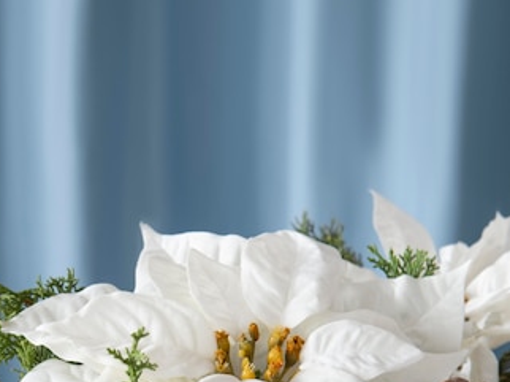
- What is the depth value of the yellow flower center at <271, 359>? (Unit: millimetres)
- 761 mm.
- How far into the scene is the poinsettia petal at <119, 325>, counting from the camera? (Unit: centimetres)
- 76.9 cm.
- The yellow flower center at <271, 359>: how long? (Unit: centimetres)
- 3.7 cm.
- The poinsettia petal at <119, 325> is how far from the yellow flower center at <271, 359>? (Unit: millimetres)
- 68 mm.
